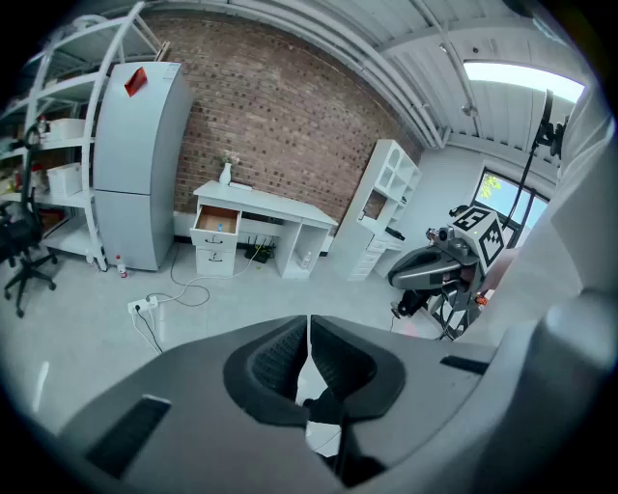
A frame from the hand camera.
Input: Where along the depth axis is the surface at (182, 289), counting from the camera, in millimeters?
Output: 1022 mm.
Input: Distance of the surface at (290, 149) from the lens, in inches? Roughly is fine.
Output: 59 in.
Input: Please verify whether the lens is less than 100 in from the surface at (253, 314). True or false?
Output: True.
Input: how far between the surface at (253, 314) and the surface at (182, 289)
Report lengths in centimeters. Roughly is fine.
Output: 67 cm.
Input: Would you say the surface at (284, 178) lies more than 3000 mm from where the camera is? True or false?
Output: False.
